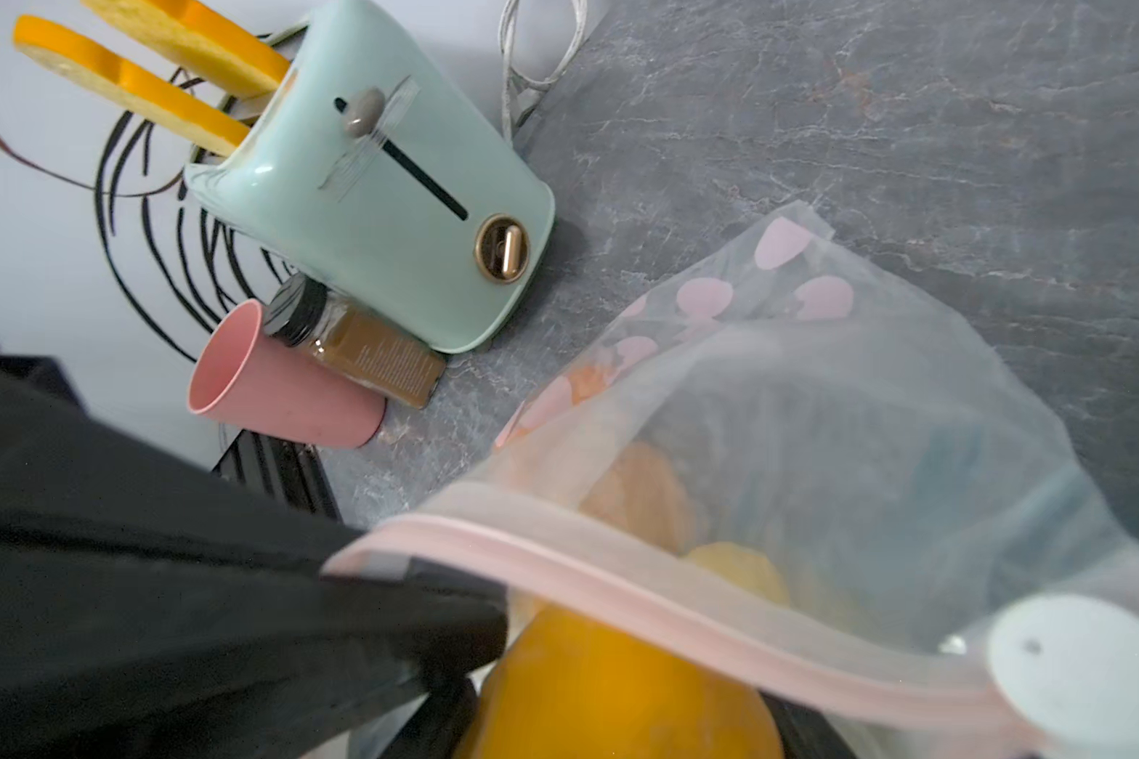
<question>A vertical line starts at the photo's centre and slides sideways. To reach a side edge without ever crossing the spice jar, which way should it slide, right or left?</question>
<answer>right</answer>
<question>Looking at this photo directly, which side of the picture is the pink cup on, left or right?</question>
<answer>left</answer>
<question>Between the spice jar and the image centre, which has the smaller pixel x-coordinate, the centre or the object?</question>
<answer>the object</answer>
